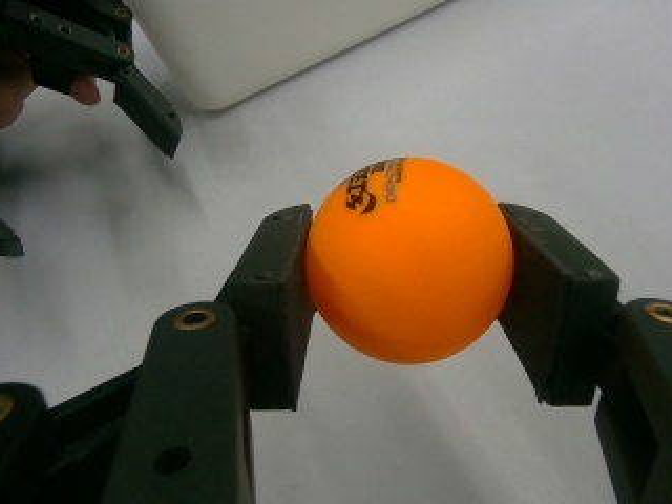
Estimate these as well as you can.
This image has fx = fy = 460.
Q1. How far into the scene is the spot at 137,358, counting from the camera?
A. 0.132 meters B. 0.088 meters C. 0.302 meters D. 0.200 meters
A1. D. 0.200 meters

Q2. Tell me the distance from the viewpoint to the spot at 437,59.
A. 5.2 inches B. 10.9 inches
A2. B. 10.9 inches

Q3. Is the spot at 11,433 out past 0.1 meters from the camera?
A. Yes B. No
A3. B. No

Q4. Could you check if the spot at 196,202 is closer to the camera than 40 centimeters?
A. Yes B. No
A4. A. Yes

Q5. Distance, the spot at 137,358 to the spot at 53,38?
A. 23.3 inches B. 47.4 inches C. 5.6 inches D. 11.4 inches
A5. C. 5.6 inches

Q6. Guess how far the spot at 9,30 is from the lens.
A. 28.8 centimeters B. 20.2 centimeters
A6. B. 20.2 centimeters

